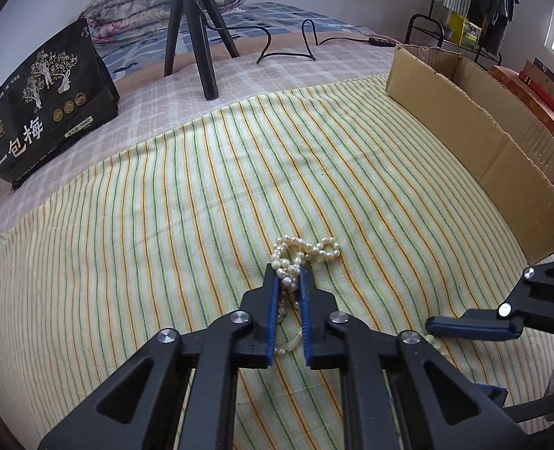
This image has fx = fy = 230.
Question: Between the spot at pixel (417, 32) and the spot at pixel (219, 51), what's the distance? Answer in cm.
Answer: Approx. 213.5 cm.

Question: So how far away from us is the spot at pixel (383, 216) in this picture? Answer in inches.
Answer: Approx. 5.5 in.

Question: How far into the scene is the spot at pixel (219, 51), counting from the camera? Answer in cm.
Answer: Approx. 30.9 cm.

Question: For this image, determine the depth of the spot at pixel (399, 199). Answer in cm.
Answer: Approx. 14.4 cm.

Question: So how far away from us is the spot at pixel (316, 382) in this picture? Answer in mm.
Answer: Approx. 93 mm.

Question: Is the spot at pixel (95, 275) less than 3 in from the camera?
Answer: Nope.

